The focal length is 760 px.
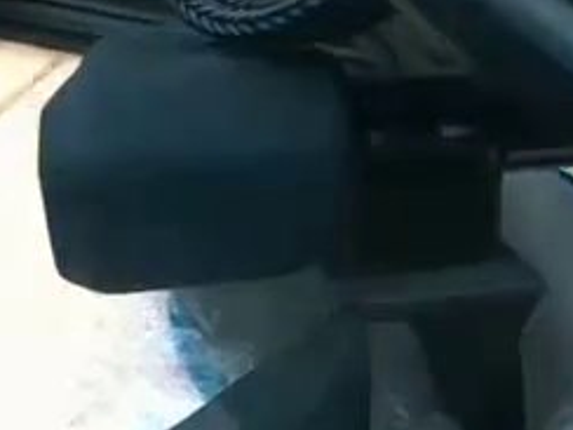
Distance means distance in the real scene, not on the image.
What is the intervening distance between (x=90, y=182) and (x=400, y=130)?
0.05m

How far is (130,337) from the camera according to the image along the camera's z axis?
0.26 metres

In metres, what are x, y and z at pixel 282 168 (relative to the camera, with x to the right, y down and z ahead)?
(0.000, -0.006, 0.105)

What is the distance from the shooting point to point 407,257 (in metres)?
0.13

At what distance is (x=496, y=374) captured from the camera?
13.3 cm

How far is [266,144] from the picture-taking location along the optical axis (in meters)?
0.10

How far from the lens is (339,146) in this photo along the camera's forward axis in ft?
0.35

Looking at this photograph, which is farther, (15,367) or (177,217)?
(15,367)

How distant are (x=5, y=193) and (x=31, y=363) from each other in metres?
0.09

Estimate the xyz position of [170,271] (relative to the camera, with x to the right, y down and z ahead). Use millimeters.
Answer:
(-16, 8, 114)

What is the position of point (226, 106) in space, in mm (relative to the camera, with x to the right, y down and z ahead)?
(-8, -15, 108)

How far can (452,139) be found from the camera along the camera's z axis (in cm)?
12.3

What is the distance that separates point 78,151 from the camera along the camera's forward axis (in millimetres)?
107

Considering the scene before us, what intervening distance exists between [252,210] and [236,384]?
3.3cm

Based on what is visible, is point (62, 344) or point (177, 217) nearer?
point (177, 217)

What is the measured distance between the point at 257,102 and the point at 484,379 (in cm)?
6.5

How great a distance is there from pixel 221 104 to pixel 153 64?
0.01 meters

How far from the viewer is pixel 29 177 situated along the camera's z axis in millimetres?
318

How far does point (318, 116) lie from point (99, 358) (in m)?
0.17

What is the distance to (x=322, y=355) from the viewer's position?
0.09 metres
